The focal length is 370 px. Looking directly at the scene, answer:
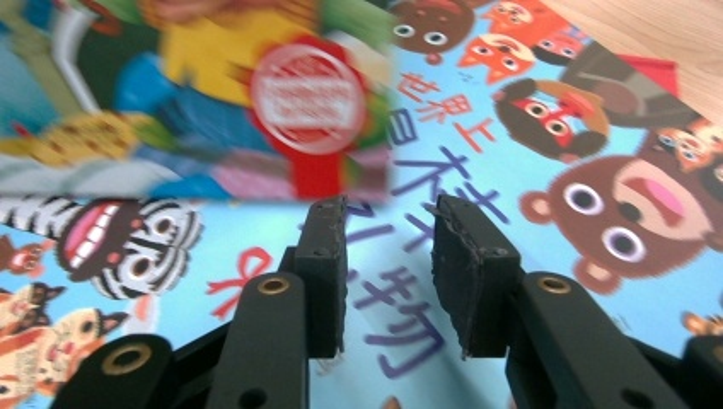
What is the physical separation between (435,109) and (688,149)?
0.091 meters

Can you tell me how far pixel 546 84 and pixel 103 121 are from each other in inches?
6.61

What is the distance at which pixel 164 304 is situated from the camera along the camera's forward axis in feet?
0.378

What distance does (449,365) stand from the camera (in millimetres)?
101

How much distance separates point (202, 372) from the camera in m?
0.063

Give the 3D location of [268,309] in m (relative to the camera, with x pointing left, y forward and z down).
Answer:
(0.015, 0.060, 0.017)

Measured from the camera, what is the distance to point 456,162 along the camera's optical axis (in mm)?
136

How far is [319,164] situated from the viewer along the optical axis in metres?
0.123

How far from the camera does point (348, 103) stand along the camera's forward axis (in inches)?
4.48

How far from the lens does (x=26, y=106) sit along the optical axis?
12.3cm

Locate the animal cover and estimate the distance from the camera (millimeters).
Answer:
[553,128], 141 millimeters

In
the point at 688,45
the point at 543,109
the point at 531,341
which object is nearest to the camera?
the point at 531,341

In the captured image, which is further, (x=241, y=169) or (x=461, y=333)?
(x=241, y=169)

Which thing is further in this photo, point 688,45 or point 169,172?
point 688,45

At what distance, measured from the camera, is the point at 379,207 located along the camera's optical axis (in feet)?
0.420

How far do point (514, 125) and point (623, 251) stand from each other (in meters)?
0.058

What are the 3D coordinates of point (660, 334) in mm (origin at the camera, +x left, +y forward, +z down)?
(-82, 101, 36)

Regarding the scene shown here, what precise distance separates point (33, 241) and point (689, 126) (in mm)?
242
